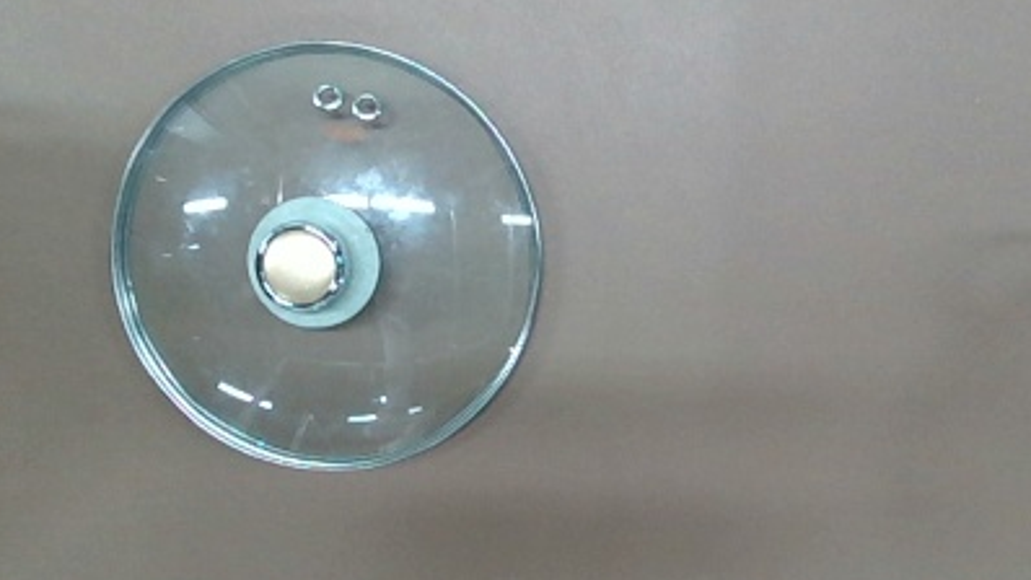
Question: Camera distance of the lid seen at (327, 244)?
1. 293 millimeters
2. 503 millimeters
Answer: 2. 503 millimeters

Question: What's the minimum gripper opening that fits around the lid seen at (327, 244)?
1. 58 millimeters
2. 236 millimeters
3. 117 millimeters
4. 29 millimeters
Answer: 2. 236 millimeters

